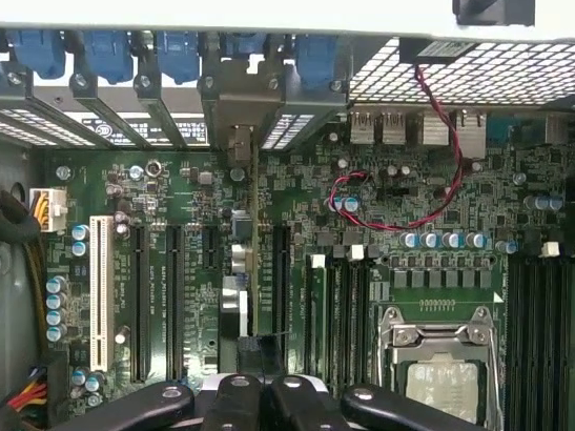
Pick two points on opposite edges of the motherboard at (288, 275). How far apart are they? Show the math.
Actual span ≈ 31.3 cm
Edges: (47, 257), (569, 297)
Span in the image = √((569 - 47)² + (297 - 257)²) = 524 px
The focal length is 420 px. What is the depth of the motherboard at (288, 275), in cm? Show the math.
Depth = focal length × actual span / span in the image = 420 × 31.3 / 524 = 25.1 cm
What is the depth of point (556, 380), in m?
0.25
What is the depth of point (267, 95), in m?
0.13
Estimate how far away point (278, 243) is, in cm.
24.2
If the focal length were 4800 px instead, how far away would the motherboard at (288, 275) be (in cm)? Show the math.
Depth = focal length × actual span / span in the image = 4800 × 31.3 / 524 = 286.7 cm
